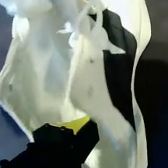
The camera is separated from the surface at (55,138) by eight centimetres.
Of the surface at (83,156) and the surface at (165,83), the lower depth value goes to the surface at (83,156).
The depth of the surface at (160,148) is seventeen centimetres.
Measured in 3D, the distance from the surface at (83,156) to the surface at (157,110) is eleven centimetres.
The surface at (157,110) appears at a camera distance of seventeen centimetres.
